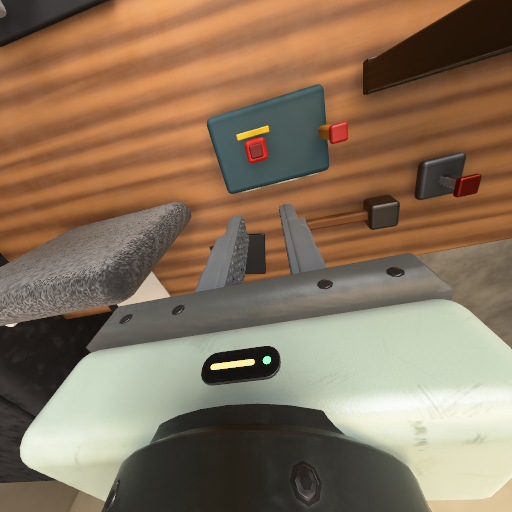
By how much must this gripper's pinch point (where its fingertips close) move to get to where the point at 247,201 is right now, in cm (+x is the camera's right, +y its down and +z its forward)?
(-3.0, -12.6, 42.6)

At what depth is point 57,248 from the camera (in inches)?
19.81

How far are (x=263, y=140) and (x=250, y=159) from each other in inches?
1.74

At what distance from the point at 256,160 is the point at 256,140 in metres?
0.04

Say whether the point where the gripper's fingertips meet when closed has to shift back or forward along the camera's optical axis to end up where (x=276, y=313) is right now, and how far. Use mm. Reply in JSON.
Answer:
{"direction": "back", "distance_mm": 121}

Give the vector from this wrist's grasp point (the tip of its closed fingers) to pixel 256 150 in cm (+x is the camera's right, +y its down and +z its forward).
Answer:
(-0.5, -18.6, 25.3)

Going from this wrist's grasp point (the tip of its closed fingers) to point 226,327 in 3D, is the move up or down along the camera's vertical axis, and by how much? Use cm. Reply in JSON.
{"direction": "down", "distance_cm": 4.9}

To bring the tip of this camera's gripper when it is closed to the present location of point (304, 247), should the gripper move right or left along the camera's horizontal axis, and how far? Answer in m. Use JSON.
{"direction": "right", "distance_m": 0.018}

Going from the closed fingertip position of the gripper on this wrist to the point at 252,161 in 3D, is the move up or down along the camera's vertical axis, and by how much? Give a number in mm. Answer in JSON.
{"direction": "up", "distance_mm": 172}

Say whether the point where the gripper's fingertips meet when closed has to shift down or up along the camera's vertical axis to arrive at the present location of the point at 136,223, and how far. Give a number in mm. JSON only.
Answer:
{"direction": "up", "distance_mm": 50}

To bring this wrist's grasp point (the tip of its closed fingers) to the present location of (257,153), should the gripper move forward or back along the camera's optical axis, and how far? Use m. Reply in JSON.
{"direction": "forward", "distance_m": 0.256}

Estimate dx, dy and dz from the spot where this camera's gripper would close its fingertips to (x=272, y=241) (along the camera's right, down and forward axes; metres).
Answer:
(0.045, -0.017, 0.490)

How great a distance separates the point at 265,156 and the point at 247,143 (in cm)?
4.4

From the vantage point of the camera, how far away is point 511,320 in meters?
1.80

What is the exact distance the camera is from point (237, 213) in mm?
629

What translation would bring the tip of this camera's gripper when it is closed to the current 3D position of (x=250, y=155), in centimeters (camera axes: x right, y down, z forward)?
(-1.8, -18.1, 26.6)

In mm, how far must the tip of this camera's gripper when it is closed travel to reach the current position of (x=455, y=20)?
316

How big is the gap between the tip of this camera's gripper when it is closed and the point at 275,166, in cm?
34.0

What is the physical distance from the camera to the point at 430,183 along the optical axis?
1.780ft

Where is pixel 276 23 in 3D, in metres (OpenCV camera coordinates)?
(0.040, -0.456, 0.424)
